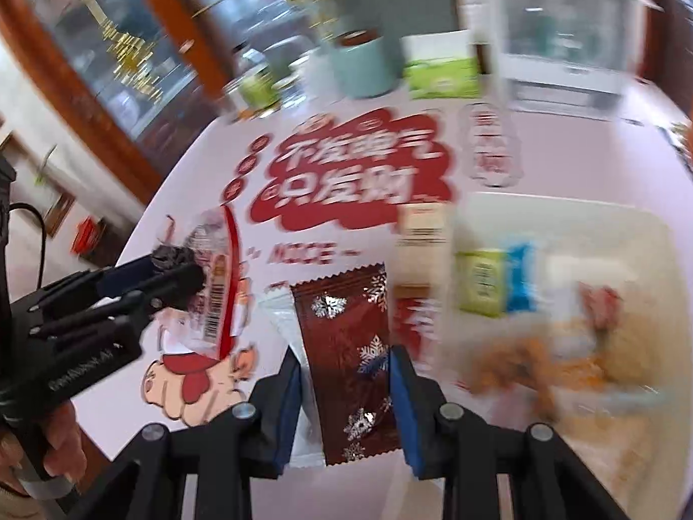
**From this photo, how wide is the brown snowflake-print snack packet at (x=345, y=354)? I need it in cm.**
2.9cm.

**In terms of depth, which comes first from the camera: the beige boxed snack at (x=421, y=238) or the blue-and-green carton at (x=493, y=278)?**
The blue-and-green carton.

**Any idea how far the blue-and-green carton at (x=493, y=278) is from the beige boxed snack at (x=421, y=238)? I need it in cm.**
9.5cm.

